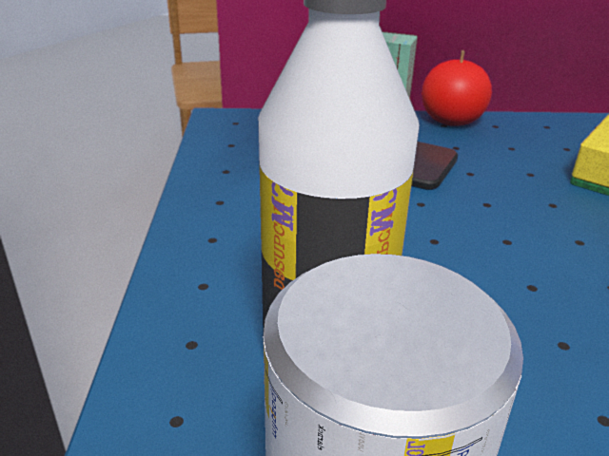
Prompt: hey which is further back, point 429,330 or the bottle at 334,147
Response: bottle at 334,147

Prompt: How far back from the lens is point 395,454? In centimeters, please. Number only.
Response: 14.7

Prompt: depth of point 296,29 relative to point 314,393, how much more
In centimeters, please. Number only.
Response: 74.2

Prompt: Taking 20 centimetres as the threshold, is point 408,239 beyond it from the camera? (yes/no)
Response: Yes

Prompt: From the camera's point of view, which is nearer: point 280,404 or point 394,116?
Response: point 280,404

